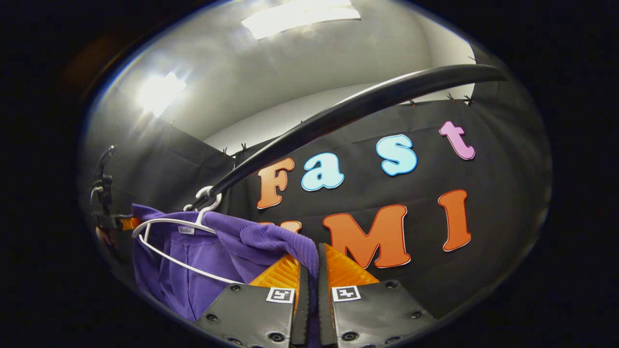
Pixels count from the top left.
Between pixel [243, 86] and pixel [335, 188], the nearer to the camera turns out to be pixel [335, 188].
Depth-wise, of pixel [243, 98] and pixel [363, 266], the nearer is pixel [363, 266].
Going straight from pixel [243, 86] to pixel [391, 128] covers two hundred eleven centimetres.
